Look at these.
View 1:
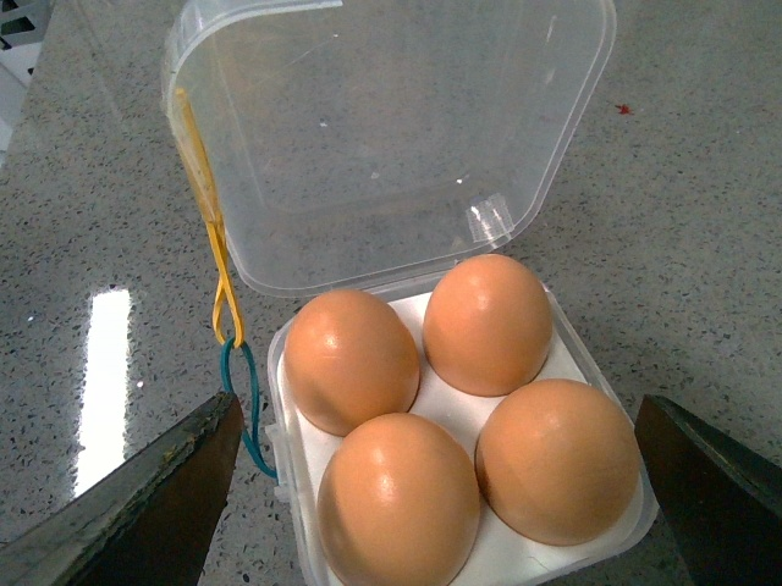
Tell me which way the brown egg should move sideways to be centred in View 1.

Left.

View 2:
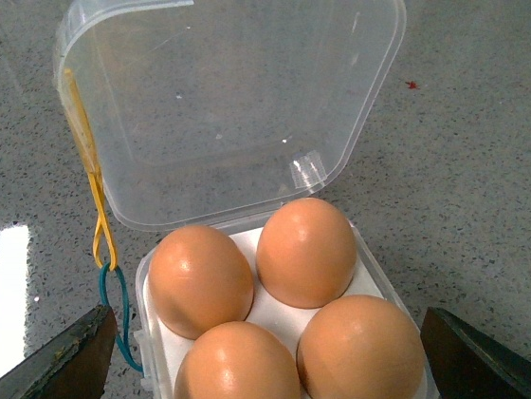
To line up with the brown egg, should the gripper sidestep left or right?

Right.

